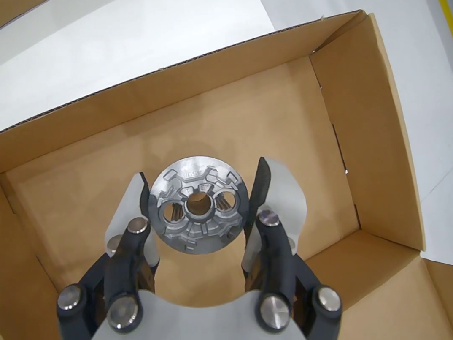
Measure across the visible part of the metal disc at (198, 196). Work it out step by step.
Real size: about 5.3 cm
Edge pixels: (198, 156), (198, 253)
Apparent size = 253 - 156 = 97 px
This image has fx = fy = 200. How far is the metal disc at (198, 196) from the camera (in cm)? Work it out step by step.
Distance = focal length * real size / apparent size = 200 * 5.3 / 97 = 10.9 cm
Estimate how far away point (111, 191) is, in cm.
17.1
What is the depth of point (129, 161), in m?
0.172
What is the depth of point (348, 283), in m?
0.170
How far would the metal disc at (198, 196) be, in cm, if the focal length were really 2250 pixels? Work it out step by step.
Distance = focal length * real size / apparent size = 2250 * 5.3 / 97 = 122.9 cm
